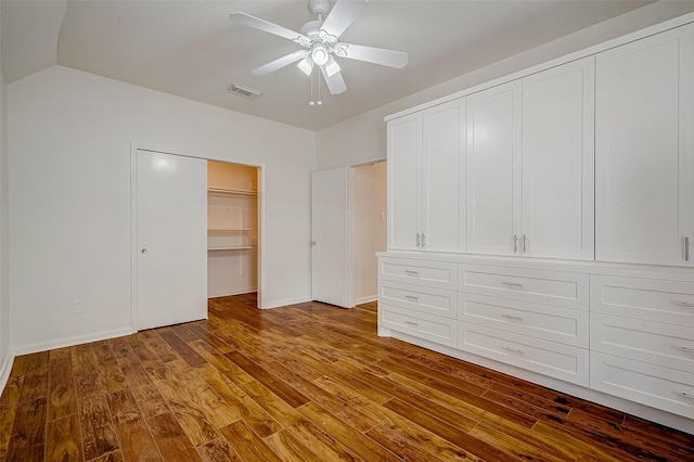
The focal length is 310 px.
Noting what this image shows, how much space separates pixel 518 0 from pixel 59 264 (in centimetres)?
457

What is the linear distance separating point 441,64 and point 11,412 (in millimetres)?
4267

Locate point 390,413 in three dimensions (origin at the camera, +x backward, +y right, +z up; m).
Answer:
(-1.94, 0.27, -1.14)

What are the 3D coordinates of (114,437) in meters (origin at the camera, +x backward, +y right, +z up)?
(-1.73, -1.29, -1.15)

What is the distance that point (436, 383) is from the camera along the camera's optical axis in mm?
2320

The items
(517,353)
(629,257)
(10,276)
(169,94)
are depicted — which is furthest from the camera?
(169,94)

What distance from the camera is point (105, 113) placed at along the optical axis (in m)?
3.32

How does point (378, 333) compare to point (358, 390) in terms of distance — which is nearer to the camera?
point (358, 390)

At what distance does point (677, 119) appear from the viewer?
1.79 meters

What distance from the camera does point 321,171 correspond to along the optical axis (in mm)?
4941

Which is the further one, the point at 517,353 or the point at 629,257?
the point at 517,353

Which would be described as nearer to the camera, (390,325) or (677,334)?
(677,334)

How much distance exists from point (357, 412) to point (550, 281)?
160 cm

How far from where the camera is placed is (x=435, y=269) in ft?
9.43

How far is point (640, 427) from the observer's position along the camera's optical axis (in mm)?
1802

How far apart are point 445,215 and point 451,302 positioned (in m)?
0.79

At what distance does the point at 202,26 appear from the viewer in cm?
244

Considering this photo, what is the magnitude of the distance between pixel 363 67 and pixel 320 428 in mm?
3091

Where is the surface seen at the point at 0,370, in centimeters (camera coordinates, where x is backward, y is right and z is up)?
(-227, -252, -101)

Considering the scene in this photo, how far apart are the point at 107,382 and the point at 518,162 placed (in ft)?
11.7

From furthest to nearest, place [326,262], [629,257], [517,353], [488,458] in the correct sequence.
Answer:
[326,262], [517,353], [629,257], [488,458]

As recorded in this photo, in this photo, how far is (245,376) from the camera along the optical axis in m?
2.43

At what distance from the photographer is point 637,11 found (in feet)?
7.48
